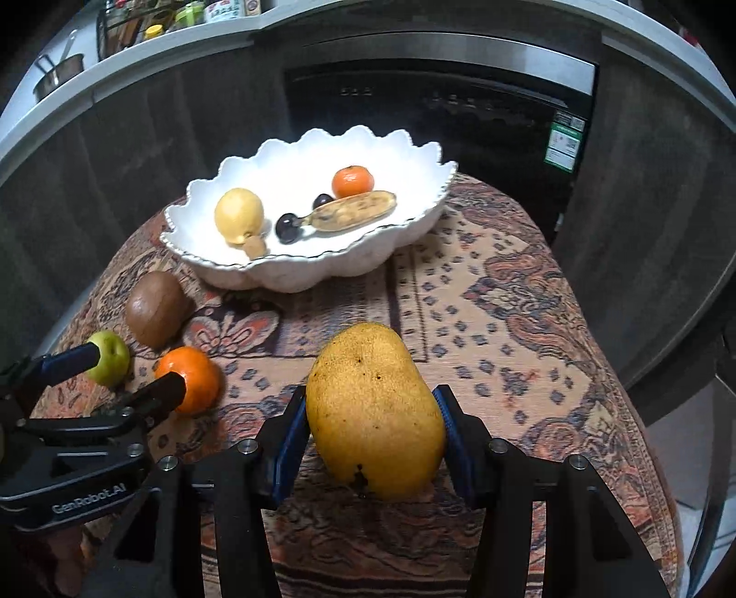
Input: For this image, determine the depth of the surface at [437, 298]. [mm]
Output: 213 mm
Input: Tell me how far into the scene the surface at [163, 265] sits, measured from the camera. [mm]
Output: 268 mm
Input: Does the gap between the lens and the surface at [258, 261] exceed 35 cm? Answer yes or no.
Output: no
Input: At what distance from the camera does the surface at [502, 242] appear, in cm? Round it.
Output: 25 cm
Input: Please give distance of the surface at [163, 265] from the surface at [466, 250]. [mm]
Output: 335 mm
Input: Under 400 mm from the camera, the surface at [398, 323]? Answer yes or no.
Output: yes
